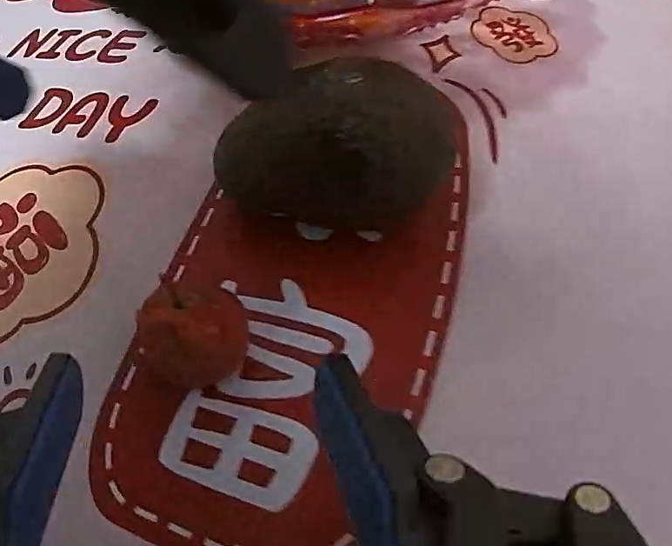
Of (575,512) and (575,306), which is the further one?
(575,306)

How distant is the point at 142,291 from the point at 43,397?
0.089 meters

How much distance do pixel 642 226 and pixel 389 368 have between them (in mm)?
121

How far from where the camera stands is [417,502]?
7.6cm

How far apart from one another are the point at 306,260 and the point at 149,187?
7.1 centimetres

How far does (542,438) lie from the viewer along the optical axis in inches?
5.82

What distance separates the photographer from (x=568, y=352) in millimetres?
162

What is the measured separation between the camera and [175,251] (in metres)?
0.182

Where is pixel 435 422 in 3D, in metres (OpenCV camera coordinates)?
(0.031, 0.044, 0.151)

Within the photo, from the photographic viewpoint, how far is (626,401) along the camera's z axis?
0.501ft

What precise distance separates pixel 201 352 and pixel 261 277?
46mm

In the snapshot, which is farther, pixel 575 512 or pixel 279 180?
pixel 279 180

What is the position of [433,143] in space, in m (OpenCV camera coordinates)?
(0.030, -0.037, 0.152)

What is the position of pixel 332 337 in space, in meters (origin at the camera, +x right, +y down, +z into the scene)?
(-0.001, 0.020, 0.165)

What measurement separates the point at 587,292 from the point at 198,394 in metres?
0.135

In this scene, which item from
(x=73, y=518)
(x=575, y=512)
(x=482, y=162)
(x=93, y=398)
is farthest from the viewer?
(x=482, y=162)

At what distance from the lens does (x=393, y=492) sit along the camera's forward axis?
3.02 inches

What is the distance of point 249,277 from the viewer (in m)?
0.176

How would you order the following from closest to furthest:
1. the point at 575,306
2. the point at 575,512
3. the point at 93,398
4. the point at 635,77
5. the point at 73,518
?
the point at 575,512
the point at 73,518
the point at 93,398
the point at 575,306
the point at 635,77

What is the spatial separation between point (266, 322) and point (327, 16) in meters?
0.097

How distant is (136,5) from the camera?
6.4cm

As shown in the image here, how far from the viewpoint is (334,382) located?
106 mm

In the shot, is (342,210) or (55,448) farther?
(342,210)
